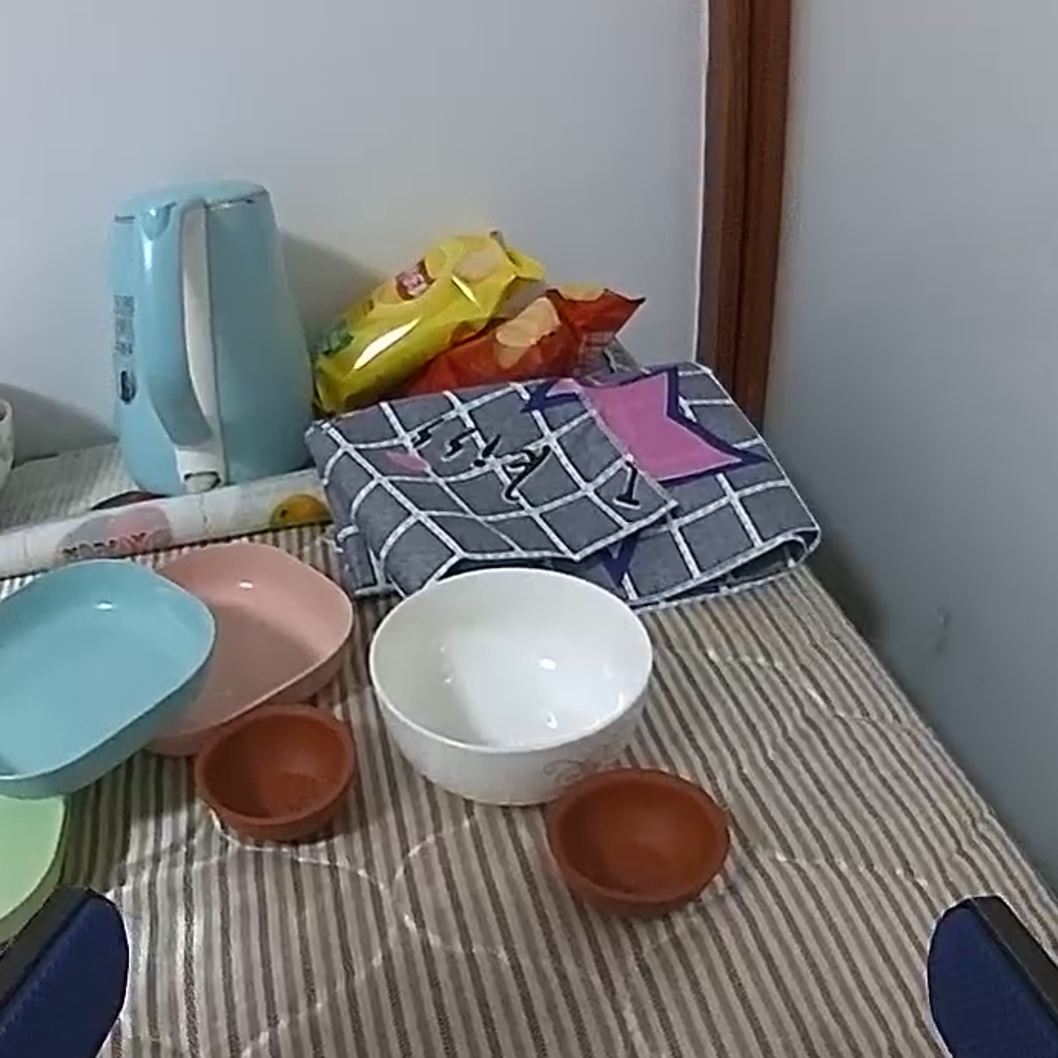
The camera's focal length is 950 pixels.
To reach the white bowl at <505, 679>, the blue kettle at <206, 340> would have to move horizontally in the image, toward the right.
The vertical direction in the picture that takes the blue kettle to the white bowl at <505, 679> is down.
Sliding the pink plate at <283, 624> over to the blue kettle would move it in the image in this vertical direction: up.
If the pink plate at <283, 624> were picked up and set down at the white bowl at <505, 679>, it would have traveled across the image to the right.
